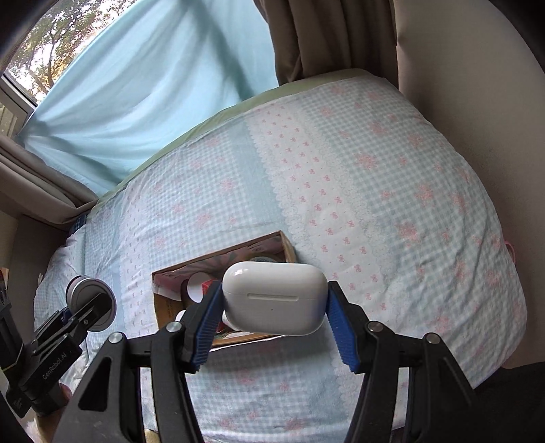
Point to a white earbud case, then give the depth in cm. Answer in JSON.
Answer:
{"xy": [274, 296], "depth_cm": 9.8}

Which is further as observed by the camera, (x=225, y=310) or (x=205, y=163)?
(x=205, y=163)

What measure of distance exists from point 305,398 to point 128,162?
4.090 ft

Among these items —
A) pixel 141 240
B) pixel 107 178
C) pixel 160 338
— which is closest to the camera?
pixel 160 338

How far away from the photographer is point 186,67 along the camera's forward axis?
23.20 inches

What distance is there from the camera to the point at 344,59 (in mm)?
558

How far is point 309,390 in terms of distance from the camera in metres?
0.318

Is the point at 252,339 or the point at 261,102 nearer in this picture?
the point at 252,339

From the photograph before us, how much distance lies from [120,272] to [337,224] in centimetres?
69.8

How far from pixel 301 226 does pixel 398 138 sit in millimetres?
344

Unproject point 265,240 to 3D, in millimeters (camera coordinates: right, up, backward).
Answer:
(-12, -13, -364)

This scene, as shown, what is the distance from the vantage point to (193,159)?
0.607 m

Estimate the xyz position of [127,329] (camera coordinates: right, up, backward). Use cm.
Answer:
(-46.4, -30.9, -49.6)

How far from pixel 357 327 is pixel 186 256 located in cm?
50.4

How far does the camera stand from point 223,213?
19.96 inches

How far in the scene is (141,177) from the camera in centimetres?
67.9

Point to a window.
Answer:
[41,44]

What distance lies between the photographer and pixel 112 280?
0.581 meters

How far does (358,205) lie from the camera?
0.413m
